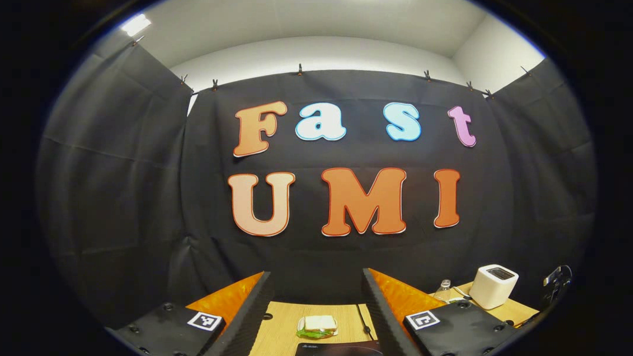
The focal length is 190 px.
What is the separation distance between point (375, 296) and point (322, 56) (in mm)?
1781

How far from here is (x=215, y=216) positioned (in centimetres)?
77.5

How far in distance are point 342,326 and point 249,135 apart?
0.992m

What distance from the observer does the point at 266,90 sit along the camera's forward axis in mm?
875

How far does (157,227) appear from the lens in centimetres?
52.2

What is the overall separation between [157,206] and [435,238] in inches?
45.96

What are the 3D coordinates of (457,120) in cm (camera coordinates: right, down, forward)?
(73.7, -35.5, 73.2)

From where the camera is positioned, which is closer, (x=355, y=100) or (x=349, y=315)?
(x=349, y=315)

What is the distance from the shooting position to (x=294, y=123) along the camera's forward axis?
2.635 ft

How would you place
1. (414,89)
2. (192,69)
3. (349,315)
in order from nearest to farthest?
(349,315) → (414,89) → (192,69)

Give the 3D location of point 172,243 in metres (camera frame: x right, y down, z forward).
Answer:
(-0.603, 0.301, 0.565)

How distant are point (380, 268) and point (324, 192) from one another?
44.5cm

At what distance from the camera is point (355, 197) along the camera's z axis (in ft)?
2.399

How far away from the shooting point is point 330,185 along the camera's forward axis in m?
0.743

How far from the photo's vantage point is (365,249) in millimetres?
701

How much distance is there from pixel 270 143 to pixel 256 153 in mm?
81

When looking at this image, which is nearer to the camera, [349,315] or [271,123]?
[349,315]

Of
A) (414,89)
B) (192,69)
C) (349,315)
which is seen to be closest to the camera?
(349,315)

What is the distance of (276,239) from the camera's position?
2.423ft

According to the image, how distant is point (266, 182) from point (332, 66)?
3.681 ft

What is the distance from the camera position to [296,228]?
0.739 m

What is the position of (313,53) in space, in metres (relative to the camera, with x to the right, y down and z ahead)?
(-0.020, -1.266, 1.336)

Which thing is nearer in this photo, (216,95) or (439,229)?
(439,229)
